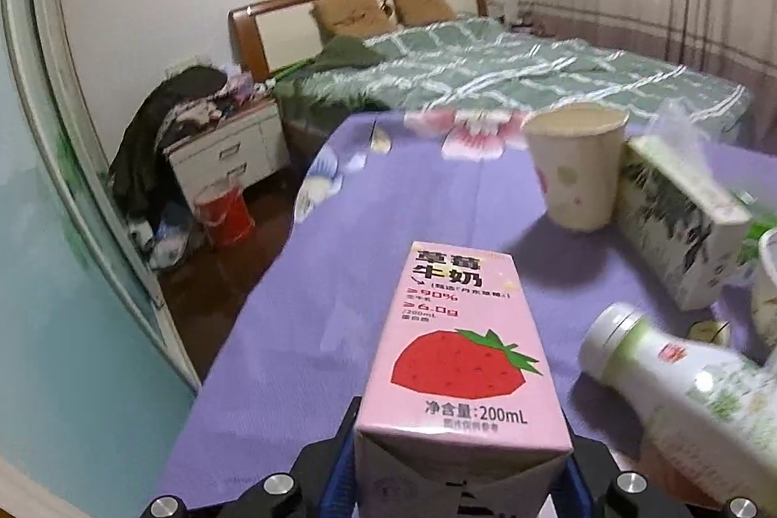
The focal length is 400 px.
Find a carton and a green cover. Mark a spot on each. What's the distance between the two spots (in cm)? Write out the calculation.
Carton: at (460, 429), depth ≈ 8.4 cm
Green cover: at (468, 64), depth ≈ 141.7 cm
Offset in the image plane ≈ 104.8 cm
Depth offset = 141.7 − 8.4 = 133.3 cm
Total distance = √(offset in the image plane² + depth offset²) = √(104.8² + 133.3²) = 169.6 cm
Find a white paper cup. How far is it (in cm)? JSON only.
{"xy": [575, 143], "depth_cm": 23.5}
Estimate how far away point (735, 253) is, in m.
0.198
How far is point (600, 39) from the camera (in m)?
2.488
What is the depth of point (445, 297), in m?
0.132
